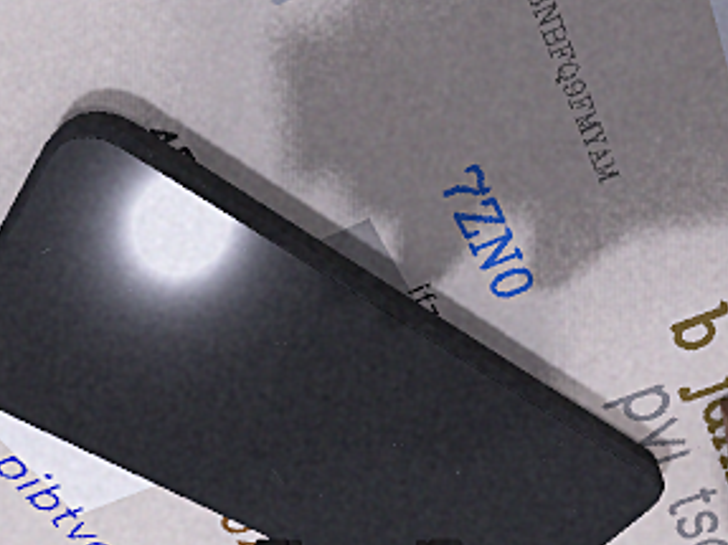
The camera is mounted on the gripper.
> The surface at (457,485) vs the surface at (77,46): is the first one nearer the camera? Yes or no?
No.
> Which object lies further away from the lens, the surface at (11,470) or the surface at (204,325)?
surface at (11,470)
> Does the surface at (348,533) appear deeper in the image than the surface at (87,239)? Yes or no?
Yes.
